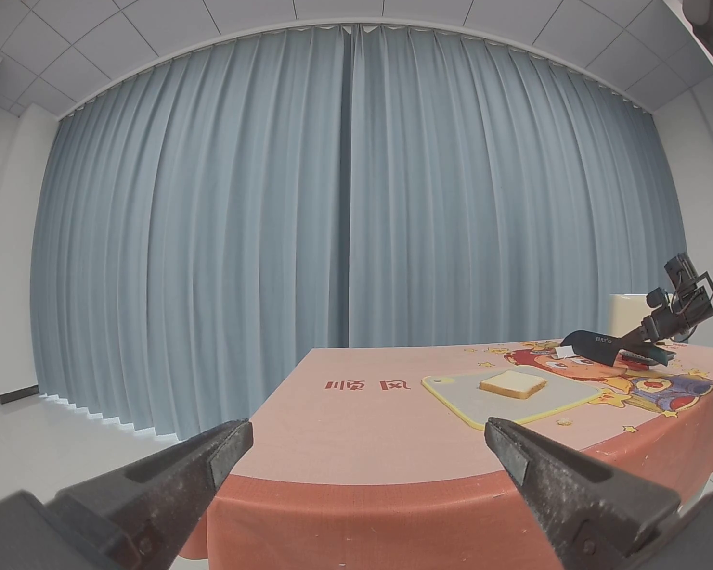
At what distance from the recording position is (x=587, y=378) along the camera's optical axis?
1.114ft

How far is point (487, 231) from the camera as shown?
4.098ft

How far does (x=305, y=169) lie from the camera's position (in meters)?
1.24

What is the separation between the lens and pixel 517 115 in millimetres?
1296

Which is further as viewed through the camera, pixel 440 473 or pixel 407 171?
pixel 407 171

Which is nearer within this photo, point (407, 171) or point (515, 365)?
point (515, 365)

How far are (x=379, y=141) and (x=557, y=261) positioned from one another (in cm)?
122.9

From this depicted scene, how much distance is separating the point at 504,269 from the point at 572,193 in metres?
0.78

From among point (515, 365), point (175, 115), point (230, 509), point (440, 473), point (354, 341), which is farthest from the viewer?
point (175, 115)

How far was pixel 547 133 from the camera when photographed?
4.217ft

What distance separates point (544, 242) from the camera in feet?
4.11

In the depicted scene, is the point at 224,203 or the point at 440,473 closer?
the point at 440,473

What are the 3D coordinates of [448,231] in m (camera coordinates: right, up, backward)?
(0.483, 0.286, -1.266)

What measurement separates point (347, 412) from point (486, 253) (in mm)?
1222

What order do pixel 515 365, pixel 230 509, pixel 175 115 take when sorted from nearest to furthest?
pixel 230 509, pixel 515 365, pixel 175 115

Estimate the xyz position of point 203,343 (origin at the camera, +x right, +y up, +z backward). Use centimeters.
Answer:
(-81.9, -30.7, -120.6)

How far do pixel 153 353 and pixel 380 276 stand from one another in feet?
4.46

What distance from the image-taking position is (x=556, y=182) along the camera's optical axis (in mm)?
1263

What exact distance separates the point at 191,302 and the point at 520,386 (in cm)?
142.6

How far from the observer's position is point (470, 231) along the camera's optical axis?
48.80 inches

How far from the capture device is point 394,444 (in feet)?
0.74

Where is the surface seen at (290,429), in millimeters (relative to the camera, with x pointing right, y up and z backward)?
(-77, -164, -257)

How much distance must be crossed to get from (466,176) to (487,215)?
0.24 meters
